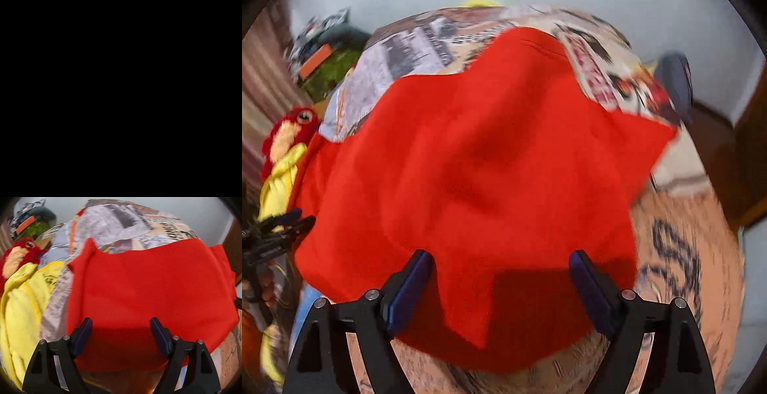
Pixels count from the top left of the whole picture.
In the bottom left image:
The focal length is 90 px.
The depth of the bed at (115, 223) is 260 mm.
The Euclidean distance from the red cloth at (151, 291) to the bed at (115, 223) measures 290 mm.
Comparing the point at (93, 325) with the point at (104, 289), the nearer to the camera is the point at (93, 325).
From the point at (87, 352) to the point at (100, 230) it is 331 mm.
